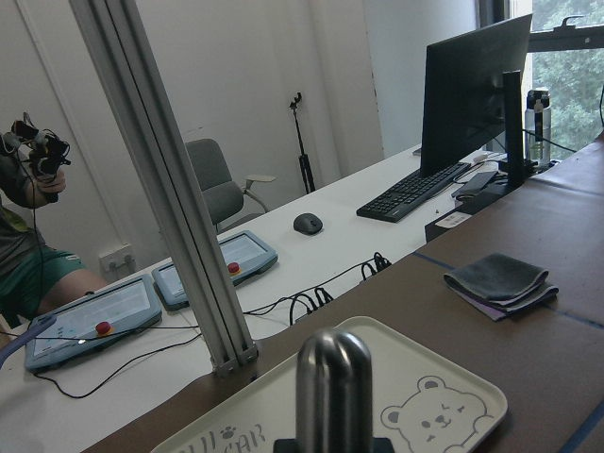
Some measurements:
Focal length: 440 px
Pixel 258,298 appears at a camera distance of 40.0 inches.
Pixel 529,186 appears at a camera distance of 39.9 inches.
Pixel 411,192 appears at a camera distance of 52.7 inches.
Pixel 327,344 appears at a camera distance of 4.8 inches.
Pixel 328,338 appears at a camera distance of 4.8 inches.
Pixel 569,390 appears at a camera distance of 20.2 inches.
